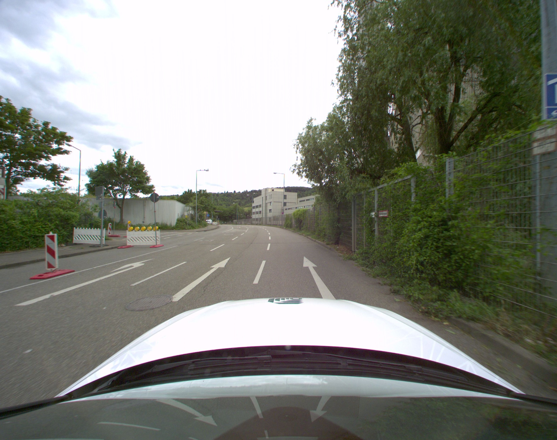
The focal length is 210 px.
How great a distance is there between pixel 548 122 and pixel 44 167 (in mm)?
23478

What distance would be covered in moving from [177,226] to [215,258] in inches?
1139

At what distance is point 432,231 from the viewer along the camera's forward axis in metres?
3.91

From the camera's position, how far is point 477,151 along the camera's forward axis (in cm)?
334

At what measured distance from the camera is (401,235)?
4361 millimetres

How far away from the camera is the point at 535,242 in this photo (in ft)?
8.47

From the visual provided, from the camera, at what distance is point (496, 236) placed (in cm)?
315

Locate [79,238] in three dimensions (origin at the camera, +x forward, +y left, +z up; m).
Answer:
(13.94, 13.56, -1.27)

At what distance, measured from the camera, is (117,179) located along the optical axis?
105 ft

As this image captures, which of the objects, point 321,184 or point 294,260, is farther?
point 321,184

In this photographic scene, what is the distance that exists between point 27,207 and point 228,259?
42.5 ft

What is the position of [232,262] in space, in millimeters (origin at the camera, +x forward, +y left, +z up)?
(7714, 1857, -1586)

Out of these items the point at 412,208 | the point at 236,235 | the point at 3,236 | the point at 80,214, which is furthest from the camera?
the point at 236,235

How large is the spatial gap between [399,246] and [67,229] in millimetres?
18198

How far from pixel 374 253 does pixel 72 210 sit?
18891 millimetres

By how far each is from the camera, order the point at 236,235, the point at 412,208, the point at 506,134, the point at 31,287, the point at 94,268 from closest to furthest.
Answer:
1. the point at 506,134
2. the point at 412,208
3. the point at 31,287
4. the point at 94,268
5. the point at 236,235

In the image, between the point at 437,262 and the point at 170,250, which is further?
the point at 170,250

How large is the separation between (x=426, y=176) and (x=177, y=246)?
1323 cm

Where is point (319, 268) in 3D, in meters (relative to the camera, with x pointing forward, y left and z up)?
(6.54, -1.15, -1.53)

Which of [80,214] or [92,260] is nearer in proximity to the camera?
[92,260]

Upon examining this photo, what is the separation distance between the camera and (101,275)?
6030mm

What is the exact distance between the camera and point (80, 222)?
1420cm

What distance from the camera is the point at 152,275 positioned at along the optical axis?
19.7 ft
